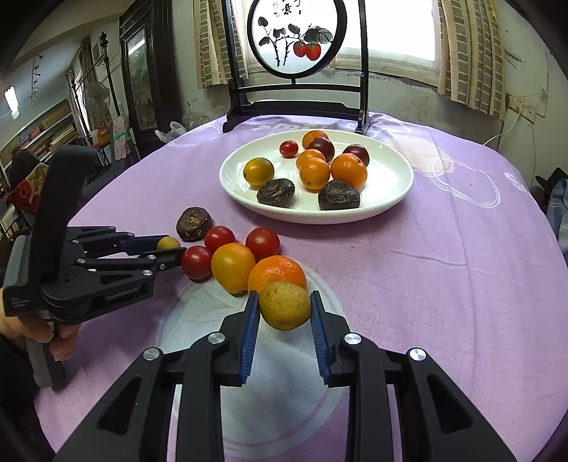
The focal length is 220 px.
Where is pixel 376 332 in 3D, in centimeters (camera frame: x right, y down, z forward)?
(6.7, 6.7, 14.3)

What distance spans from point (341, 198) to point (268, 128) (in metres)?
0.348

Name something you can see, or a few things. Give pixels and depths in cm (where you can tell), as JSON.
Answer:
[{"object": "black-framed painted screen", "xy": [296, 39]}, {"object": "fruit", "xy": [168, 243], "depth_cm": 19.6}]

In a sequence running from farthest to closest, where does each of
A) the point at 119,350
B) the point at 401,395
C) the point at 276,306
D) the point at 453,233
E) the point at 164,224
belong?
the point at 164,224
the point at 453,233
the point at 119,350
the point at 276,306
the point at 401,395

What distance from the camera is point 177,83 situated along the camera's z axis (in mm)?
1151

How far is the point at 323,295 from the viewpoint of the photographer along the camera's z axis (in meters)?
0.170

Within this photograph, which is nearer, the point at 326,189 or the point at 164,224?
the point at 326,189

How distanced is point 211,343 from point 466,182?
1.318 ft

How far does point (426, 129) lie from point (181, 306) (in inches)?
23.96

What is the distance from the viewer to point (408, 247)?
0.195 metres

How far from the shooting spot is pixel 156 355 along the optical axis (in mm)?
61

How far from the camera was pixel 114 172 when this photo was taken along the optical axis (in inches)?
55.80

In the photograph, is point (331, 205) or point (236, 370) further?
point (331, 205)

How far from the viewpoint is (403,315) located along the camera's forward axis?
0.149 metres

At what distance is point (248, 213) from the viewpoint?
0.818 feet

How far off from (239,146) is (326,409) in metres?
0.430

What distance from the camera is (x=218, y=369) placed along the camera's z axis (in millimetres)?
64

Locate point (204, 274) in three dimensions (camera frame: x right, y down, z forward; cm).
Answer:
(-7.1, 2.8, 18.4)
